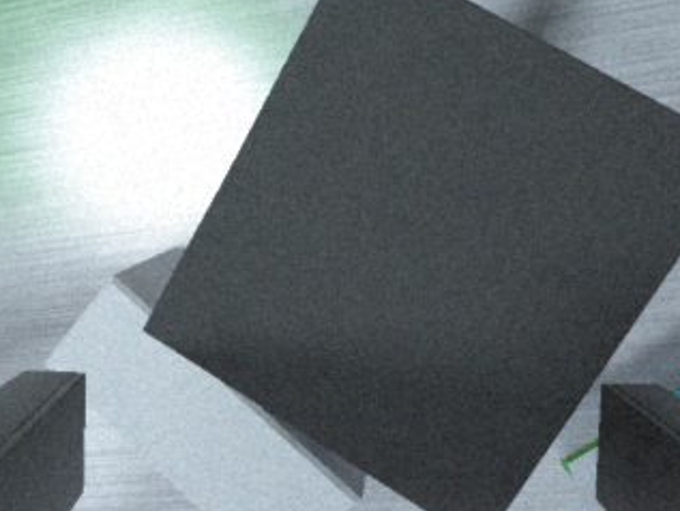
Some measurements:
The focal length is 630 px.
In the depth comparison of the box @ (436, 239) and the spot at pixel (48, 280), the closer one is the box @ (436, 239).
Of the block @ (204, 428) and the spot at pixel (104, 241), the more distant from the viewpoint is the spot at pixel (104, 241).
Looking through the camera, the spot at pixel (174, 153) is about 218 millimeters away.
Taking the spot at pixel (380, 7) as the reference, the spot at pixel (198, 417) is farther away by 70 millimeters.
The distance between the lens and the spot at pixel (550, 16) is 191 millimeters.
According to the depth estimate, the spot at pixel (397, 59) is 114 millimeters from the camera.
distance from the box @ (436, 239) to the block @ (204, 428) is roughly 99 millimeters
